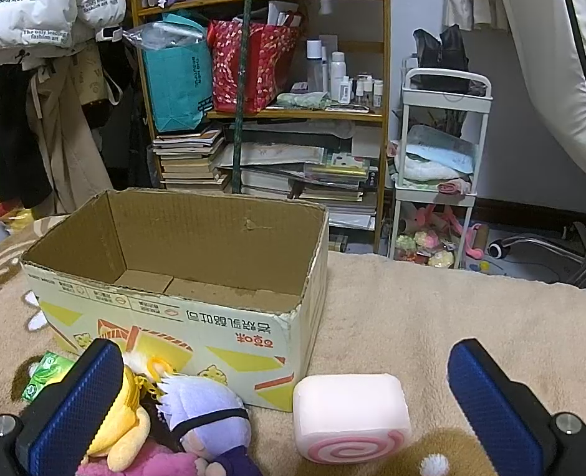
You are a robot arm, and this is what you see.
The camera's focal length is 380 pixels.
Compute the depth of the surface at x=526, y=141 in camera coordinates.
1097 mm.
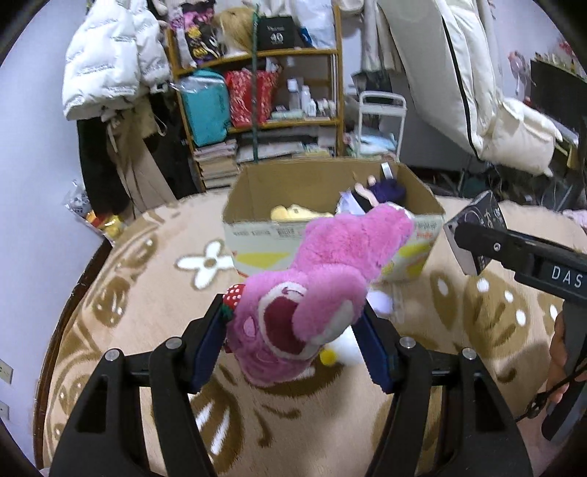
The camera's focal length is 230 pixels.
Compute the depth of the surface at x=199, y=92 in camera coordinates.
684 mm.
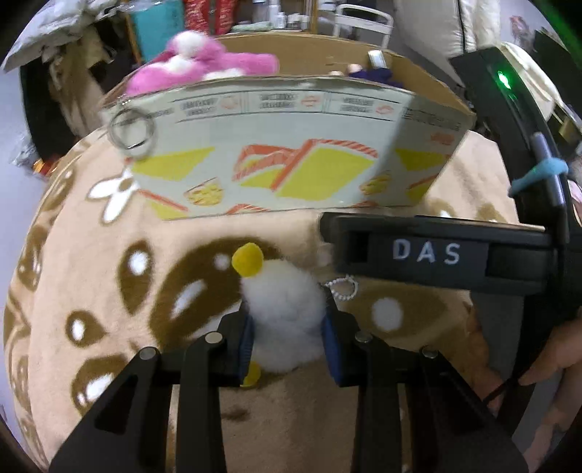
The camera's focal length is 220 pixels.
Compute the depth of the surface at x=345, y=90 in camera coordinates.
90 mm.
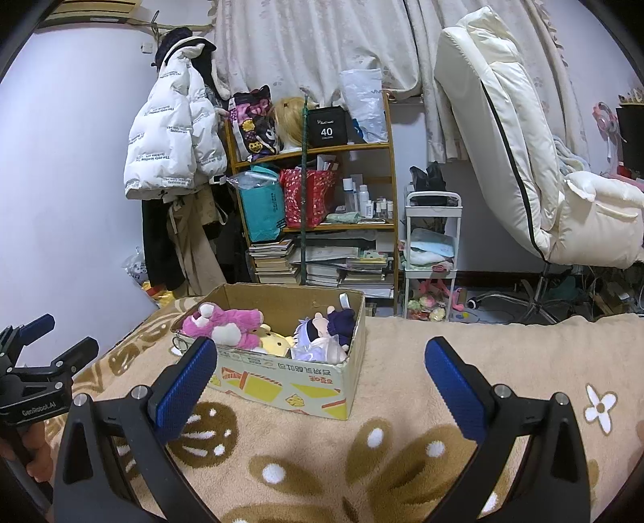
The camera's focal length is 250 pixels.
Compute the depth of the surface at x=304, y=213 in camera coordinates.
954 mm.
